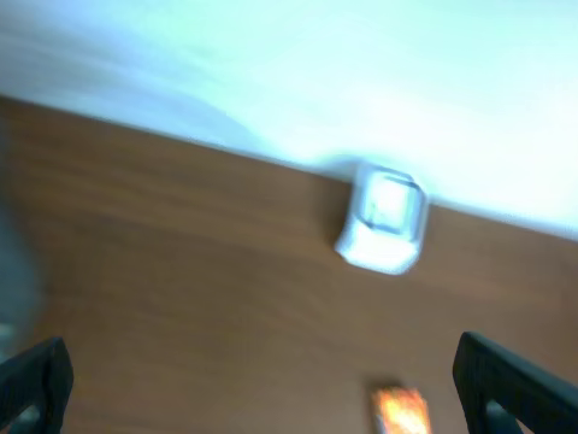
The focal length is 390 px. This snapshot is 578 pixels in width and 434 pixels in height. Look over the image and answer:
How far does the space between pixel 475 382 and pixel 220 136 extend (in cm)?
54.9

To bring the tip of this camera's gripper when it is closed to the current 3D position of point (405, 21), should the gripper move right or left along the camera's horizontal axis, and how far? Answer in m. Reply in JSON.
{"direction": "right", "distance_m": 0.123}

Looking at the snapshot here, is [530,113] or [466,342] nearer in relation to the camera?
[466,342]

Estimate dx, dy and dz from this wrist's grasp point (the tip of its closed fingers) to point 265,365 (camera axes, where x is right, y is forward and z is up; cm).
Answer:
(-2.3, 38.6, -15.0)

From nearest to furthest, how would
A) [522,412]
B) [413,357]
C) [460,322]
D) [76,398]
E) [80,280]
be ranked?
[522,412] → [76,398] → [80,280] → [413,357] → [460,322]

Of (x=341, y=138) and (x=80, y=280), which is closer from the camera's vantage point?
(x=80, y=280)

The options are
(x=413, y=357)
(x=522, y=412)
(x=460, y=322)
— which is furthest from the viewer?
(x=460, y=322)

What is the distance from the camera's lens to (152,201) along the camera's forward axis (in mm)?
539

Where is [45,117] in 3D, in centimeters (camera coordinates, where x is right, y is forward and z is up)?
(-36.2, 55.6, 14.8)

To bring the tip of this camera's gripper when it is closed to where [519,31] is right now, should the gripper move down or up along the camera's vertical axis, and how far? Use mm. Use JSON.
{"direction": "up", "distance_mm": 217}

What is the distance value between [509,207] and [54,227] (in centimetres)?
70.6

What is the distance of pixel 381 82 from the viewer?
0.469 metres

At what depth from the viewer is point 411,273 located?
0.588 m

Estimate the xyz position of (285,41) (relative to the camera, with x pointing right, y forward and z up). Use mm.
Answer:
(-4, 432, 194)

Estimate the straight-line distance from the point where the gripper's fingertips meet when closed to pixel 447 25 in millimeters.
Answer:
412

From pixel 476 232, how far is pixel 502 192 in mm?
75

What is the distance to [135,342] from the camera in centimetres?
45.5

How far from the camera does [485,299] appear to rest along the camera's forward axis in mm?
600

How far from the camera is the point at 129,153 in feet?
1.846

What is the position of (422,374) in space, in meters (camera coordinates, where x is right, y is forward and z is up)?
(0.175, 0.525, -0.208)

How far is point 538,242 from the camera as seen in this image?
672 mm

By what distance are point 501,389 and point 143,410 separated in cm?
44.3

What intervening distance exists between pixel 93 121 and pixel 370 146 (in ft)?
1.362

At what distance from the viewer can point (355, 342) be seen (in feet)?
1.712

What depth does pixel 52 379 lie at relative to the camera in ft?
0.275

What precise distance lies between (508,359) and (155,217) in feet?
1.662

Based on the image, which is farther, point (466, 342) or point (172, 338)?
point (172, 338)
